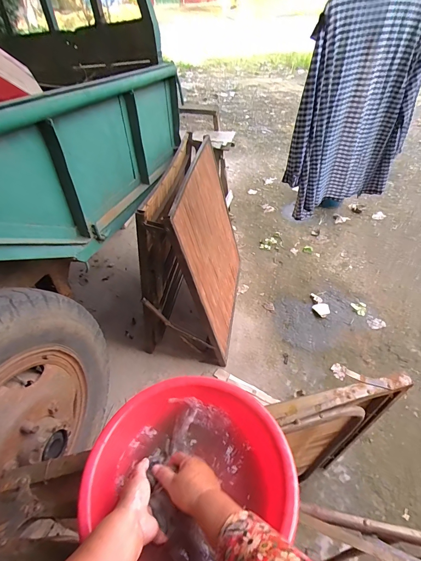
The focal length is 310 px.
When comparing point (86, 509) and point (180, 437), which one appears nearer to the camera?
point (86, 509)

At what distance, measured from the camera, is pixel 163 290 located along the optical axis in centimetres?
148.7

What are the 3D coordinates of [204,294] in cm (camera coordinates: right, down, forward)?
(-2.9, 6.4, 141.5)

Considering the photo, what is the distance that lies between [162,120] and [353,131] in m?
0.955

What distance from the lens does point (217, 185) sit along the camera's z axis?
1.910m

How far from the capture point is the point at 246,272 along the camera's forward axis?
2.275 m

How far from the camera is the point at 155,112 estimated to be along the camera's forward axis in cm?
149.7

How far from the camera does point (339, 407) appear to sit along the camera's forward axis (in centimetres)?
70.0

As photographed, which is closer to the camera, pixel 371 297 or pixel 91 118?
pixel 91 118

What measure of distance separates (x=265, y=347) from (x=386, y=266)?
1.184 metres

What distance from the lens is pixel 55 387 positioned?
1.035 metres

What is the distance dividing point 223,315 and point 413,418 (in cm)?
102.3

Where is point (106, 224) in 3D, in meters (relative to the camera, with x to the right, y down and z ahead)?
(-0.403, -0.215, 1.185)

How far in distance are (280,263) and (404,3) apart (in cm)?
161.2

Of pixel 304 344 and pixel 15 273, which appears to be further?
pixel 304 344

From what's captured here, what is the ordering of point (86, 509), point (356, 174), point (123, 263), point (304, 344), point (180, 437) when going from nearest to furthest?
1. point (86, 509)
2. point (180, 437)
3. point (356, 174)
4. point (304, 344)
5. point (123, 263)

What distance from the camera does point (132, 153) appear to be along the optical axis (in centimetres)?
138.9

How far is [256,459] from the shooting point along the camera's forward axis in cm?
59.9

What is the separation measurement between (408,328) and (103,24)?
236.2 cm

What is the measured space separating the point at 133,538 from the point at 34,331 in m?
0.703

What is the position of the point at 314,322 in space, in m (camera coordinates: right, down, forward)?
(0.640, 0.258, 1.890)

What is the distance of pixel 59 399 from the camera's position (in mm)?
1046

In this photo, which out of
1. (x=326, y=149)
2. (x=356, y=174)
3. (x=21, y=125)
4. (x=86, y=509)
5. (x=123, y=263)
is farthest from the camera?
(x=123, y=263)
